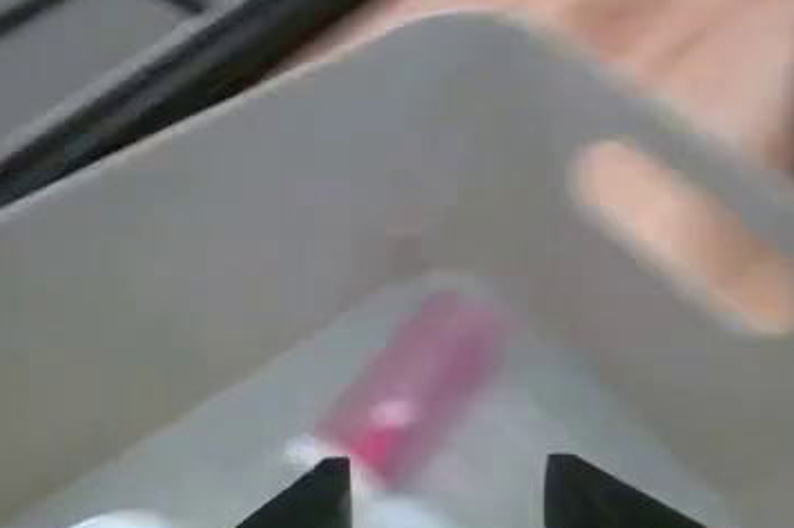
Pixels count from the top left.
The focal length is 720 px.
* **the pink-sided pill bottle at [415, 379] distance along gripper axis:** 3 inches
